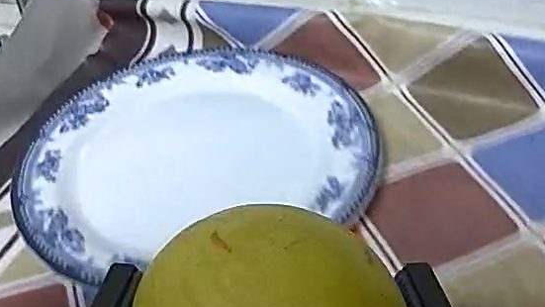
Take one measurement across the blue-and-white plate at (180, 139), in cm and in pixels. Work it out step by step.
Real span ≈ 22.3 cm
Edge pixels: (13, 198), (369, 111)
Span in pixels = √((369 - 13)² + (198 - 111)²) = 366 px
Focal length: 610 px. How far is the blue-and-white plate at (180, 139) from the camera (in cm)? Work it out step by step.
Distance = focal length × real span / span in pixels = 610 × 22.3 / 366 = 37.2 cm
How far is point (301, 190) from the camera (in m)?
0.334
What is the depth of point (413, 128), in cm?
37.6
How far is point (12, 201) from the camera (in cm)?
33.1
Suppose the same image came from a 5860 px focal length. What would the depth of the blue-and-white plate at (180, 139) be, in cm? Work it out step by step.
Distance = focal length × real span / span in pixels = 5860 × 22.3 / 366 = 357.0 cm
